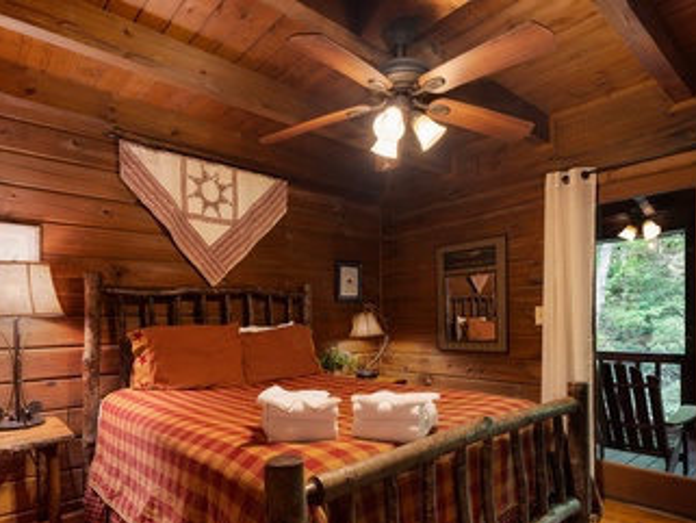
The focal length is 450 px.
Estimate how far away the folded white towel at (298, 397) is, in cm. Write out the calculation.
Edge pixels: (257, 396), (338, 405)
Physical size ≈ 25.4 cm
Size in pixels = sqrt((338 - 257)^2 + (405 - 396)^2) = 81 px
Distance = focal length * physical size / size in pixels = 450 * 25.4 / 81 = 141.1 cm
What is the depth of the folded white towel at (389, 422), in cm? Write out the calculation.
Edge pixels: (352, 424), (437, 422)
Physical size ≈ 26.7 cm
Size in pixels = sqrt((437 - 352)^2 + (424 - 422)^2) = 85 px
Distance = focal length * physical size / size in pixels = 450 * 26.7 / 85 = 141.4 cm
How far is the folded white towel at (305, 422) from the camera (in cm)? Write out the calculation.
Edge pixels: (261, 424), (338, 424)
Physical size ≈ 24.0 cm
Size in pixels = 338 - 261 = 77 px
Distance = focal length * physical size / size in pixels = 450 * 24.0 / 77 = 140.3 cm
